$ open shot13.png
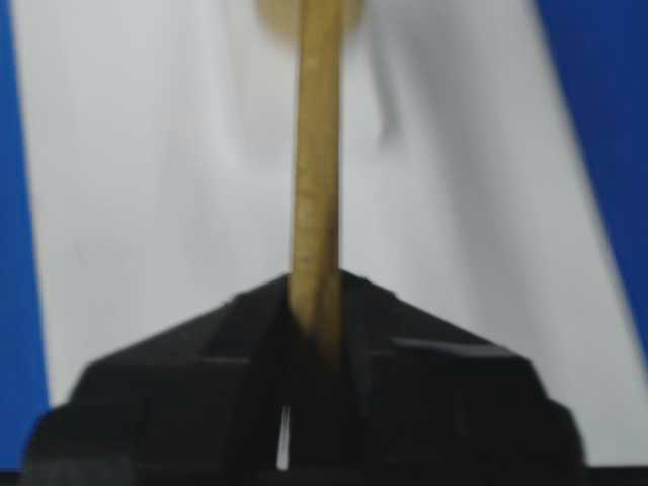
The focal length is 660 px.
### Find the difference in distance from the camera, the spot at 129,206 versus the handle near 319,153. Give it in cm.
14.6 centimeters

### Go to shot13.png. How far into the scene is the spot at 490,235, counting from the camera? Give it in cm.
28.8 centimeters

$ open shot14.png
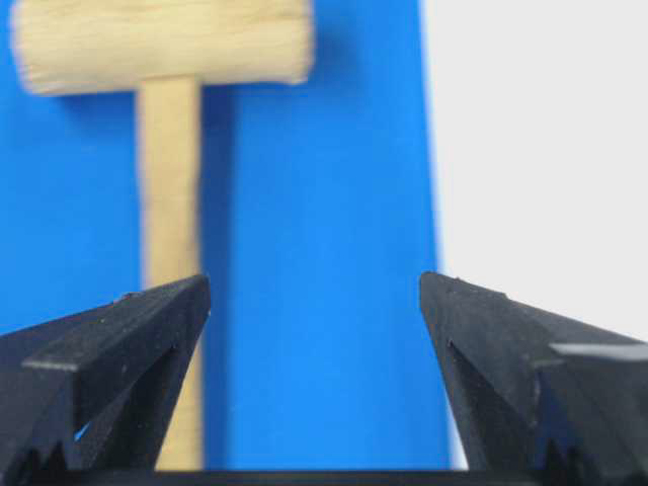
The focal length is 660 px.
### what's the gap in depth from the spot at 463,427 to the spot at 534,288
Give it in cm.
15.3 centimeters

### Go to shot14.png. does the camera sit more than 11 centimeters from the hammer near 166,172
Yes

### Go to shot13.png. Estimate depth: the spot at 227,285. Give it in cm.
27.3 centimeters

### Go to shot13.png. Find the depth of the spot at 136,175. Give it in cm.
28.6 centimeters

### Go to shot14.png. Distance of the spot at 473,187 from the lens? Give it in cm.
29.5 centimeters

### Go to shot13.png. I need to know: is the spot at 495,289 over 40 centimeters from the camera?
No

